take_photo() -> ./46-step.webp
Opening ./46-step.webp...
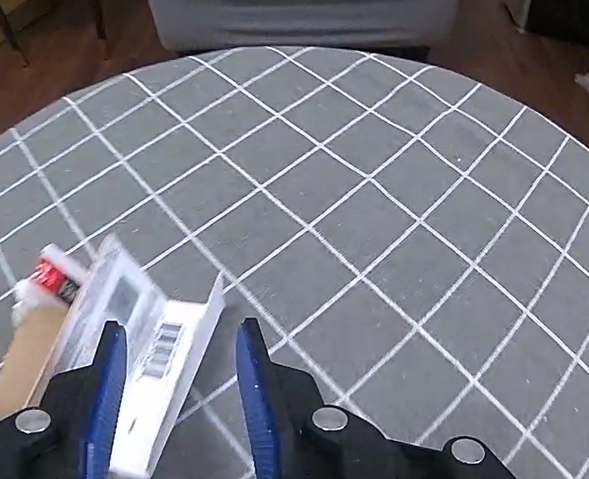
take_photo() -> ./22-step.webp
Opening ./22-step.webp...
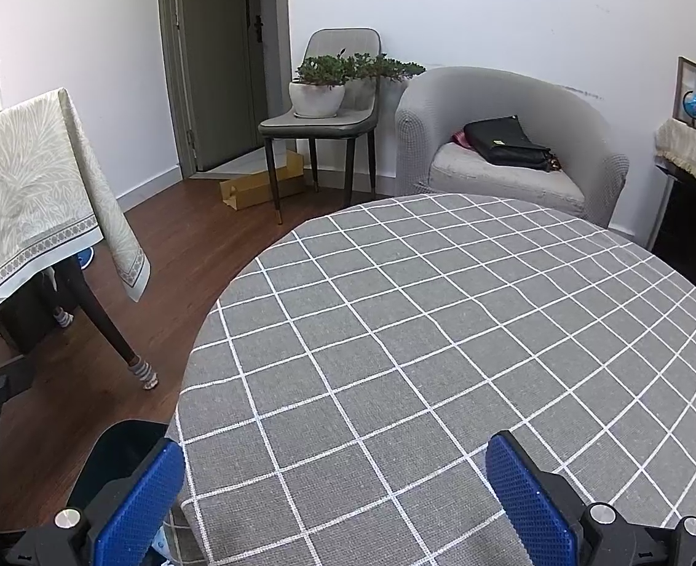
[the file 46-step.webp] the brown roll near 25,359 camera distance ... 5.2 inches.
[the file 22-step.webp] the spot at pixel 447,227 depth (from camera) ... 13.7 inches.
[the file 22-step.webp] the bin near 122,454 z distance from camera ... 17.2 inches.
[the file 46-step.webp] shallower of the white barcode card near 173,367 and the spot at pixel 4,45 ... The white barcode card near 173,367.
